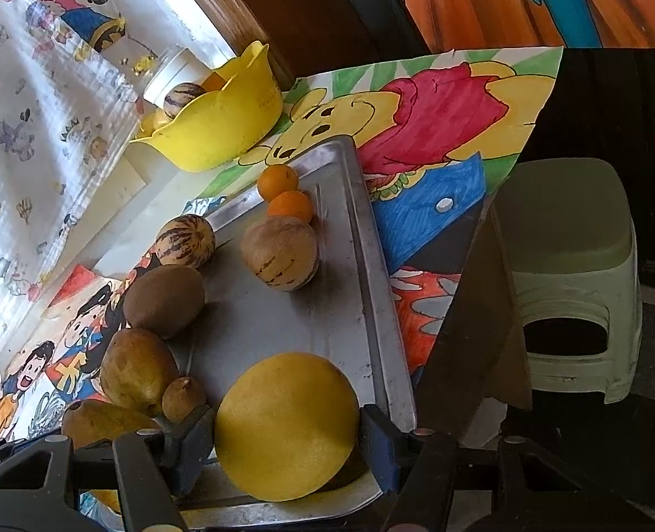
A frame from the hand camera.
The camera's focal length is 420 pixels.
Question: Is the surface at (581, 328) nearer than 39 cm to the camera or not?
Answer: no

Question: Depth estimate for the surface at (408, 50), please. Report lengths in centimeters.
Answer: I'd estimate 68.7 cm.

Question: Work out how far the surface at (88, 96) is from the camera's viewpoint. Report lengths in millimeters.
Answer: Depth: 476 mm.

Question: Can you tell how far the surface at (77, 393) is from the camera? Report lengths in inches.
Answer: The depth is 11.9 in.

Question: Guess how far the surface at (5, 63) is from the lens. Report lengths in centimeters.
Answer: Estimated at 39.4 cm.

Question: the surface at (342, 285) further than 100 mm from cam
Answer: yes

